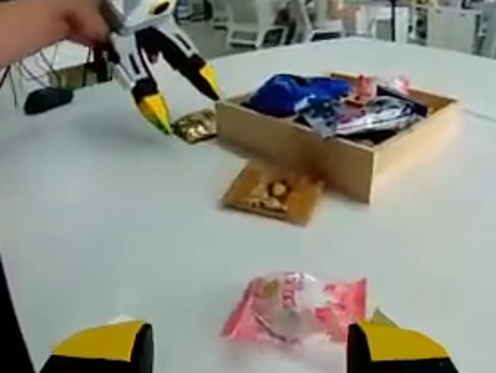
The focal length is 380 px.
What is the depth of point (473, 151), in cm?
36.9
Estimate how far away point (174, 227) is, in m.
0.275
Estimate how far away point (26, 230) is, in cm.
27.0
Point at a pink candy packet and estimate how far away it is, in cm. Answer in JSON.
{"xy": [286, 306], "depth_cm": 17.0}
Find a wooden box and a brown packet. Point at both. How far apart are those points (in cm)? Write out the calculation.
Wooden box: at (352, 167), depth ≈ 29.3 cm
Brown packet: at (267, 191), depth ≈ 30.2 cm
Gap across the image ≈ 7.0 cm
Depth gap = 30.2 − 29.3 = 0.9 cm
Straight-line distance = √(gap across the image² + depth gap²) = √(7.0² + 0.9²) = 7.1 cm
